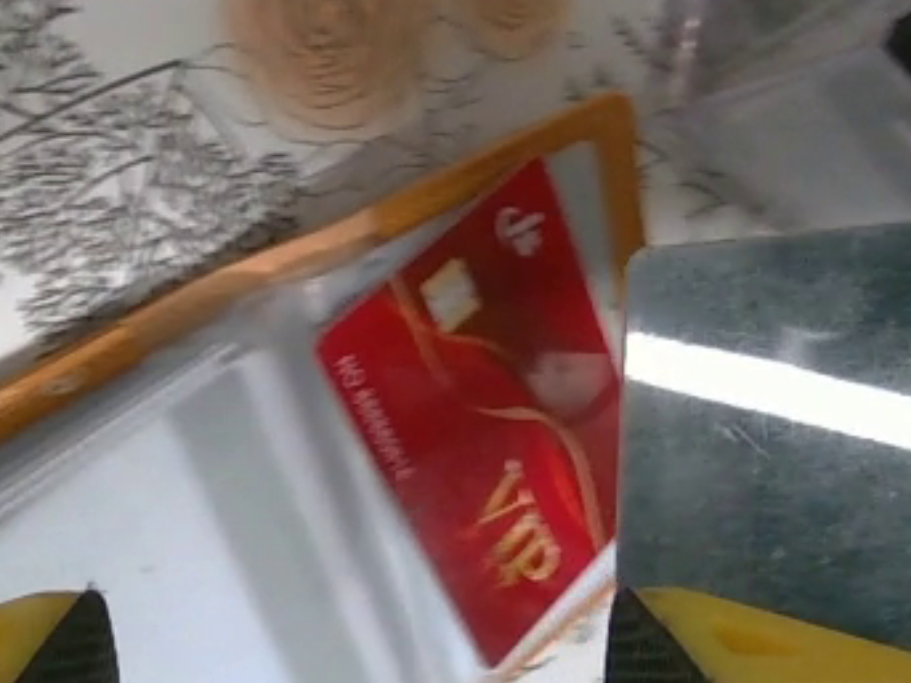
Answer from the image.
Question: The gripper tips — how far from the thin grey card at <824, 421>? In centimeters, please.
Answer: 8

